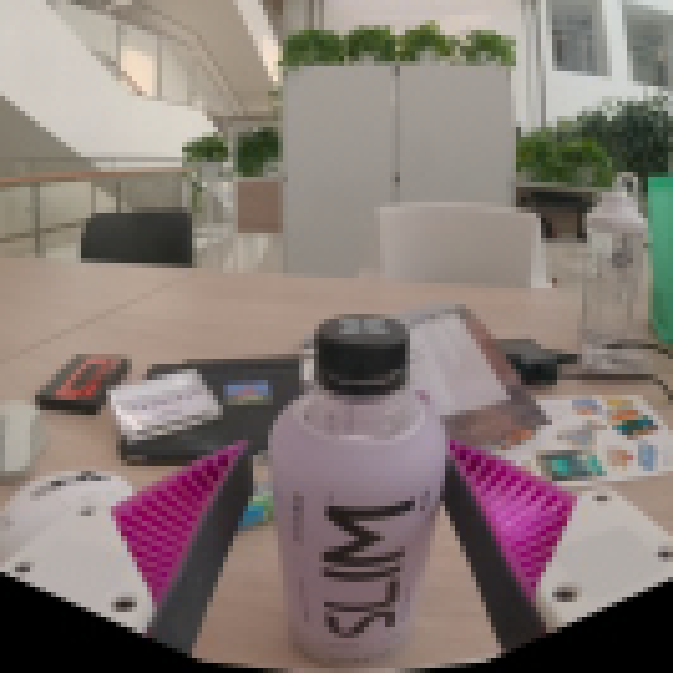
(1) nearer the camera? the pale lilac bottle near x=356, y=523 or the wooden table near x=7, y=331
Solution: the pale lilac bottle
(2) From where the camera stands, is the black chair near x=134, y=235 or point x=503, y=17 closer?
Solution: the black chair near x=134, y=235
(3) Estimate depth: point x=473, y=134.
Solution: approx. 255 centimetres
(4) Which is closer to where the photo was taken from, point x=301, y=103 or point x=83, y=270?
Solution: point x=83, y=270
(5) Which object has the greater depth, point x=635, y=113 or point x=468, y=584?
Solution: point x=635, y=113
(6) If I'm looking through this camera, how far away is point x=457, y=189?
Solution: approx. 268 centimetres
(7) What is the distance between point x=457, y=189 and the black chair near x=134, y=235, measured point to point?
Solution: approx. 206 centimetres
